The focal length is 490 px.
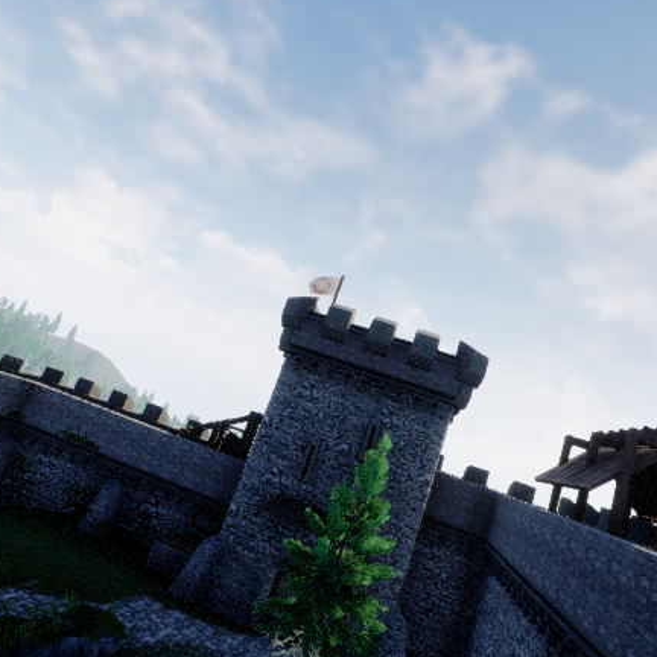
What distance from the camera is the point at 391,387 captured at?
27053 mm

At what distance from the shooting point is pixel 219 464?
30365mm

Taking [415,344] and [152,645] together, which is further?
[415,344]

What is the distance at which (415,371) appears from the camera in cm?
2660

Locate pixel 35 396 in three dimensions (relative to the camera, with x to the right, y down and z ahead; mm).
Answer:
(-19493, 4683, 33143)

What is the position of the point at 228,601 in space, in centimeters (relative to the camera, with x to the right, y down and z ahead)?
(-504, 1404, 2512)

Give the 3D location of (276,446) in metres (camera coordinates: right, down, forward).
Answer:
(-2.86, 6.66, 27.11)

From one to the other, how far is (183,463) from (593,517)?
23632 mm

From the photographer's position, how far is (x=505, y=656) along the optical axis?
1919cm

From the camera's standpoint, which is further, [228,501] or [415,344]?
[228,501]

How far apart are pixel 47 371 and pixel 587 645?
38.1 meters

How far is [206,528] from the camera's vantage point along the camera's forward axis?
30020 millimetres

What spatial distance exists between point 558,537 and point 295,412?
49.1ft

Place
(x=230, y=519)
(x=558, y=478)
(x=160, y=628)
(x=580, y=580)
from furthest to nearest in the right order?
(x=230, y=519) → (x=160, y=628) → (x=558, y=478) → (x=580, y=580)

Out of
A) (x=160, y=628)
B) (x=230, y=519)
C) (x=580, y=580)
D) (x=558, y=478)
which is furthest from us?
(x=230, y=519)

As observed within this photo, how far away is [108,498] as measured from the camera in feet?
99.7

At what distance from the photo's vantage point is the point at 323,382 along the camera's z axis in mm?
27649

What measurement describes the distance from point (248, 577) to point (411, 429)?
1141cm

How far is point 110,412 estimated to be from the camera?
105 feet

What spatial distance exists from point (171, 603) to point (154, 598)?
84cm

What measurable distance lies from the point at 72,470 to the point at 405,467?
70.9 ft

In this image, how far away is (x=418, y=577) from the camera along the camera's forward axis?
89.1ft

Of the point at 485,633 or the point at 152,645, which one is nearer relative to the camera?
the point at 152,645
